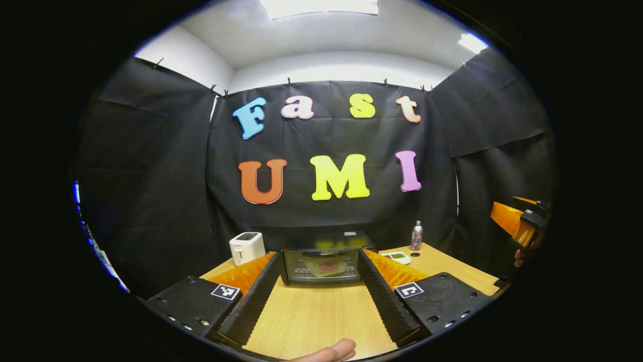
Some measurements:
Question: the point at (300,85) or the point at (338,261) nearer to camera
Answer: The point at (338,261).

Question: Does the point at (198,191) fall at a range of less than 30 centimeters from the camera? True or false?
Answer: False.

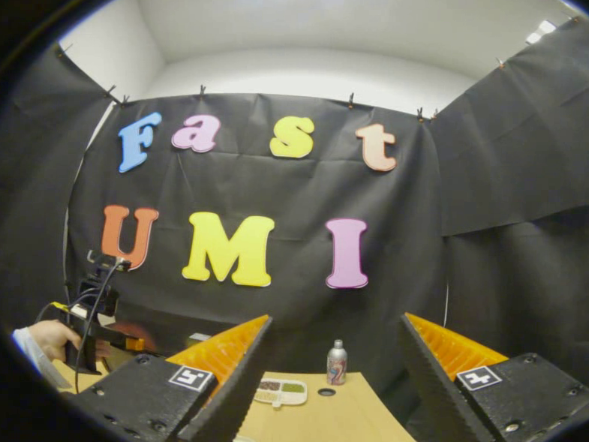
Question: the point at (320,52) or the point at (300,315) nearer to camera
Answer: The point at (300,315).

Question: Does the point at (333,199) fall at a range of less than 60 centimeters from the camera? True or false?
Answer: False.

